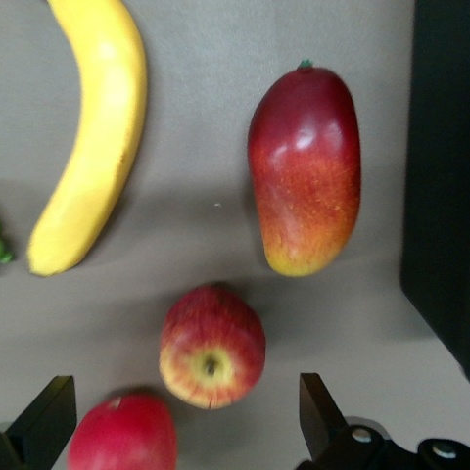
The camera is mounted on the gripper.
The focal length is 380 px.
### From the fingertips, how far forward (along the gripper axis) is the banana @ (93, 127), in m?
Approx. 0.057 meters

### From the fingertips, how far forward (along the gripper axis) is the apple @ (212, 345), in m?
Approx. 0.061 meters

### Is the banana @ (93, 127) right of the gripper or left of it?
Left

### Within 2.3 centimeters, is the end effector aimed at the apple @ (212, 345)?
Yes

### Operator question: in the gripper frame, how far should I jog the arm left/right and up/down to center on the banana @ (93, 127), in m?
Left: 0.057 meters, up: 0.120 meters

